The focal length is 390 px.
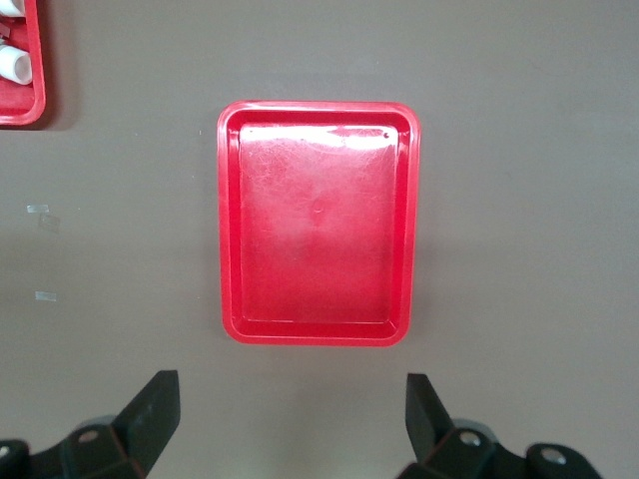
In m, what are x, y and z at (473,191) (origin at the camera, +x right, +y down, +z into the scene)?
(0.212, -0.070, 0.538)

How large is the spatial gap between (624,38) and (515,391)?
0.512 meters

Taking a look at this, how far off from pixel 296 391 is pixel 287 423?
0.187 ft

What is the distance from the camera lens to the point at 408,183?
517mm

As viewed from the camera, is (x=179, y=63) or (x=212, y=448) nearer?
(x=179, y=63)

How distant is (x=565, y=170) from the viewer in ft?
1.741

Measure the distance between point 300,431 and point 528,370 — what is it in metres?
0.363

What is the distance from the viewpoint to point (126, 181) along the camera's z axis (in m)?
0.546

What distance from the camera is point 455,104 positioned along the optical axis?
0.520 m

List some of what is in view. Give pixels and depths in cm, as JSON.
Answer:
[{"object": "tray", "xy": [318, 225], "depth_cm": 55.0}]

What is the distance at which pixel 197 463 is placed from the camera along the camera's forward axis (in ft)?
2.026

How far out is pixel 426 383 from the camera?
13.5 centimetres

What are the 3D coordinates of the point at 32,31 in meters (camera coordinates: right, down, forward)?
(-0.371, -0.269, 0.492)

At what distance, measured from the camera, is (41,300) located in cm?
57.8

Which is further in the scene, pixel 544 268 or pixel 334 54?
pixel 544 268

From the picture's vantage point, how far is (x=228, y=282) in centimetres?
53.6

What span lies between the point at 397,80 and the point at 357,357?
1.312 ft

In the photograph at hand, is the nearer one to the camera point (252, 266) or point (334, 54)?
point (334, 54)
